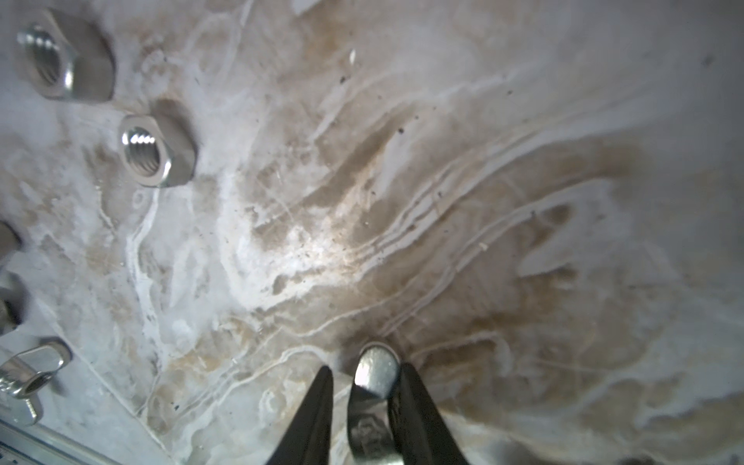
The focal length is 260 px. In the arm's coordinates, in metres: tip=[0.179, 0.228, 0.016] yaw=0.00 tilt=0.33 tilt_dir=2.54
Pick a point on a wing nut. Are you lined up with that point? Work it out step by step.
Wing nut: pixel (376, 378)
Where the gripper would land: (368, 379)
Error right in the image ~ 0.003 m
Error up in the image ~ 0.002 m
Image right, in the arm's axes = (cos(yaw), sin(yaw)) = (cos(0.00), sin(0.00)) = (1.000, 0.000)
Image up, in the arm's axes = (-sin(yaw), cos(yaw)) = (0.000, 1.000)
Move = error right * image right + error up * image up = 0.003 * (1.000, 0.000) + 0.002 * (0.000, 1.000) = (0.003, 0.002) m
New position = tip + move = (0.179, 0.228) + (0.003, 0.002) = (0.182, 0.230) m
Distance to move = sqrt(0.003**2 + 0.002**2) = 0.004 m
Lined up (within 0.02 m)? 0.004 < 0.02, so yes
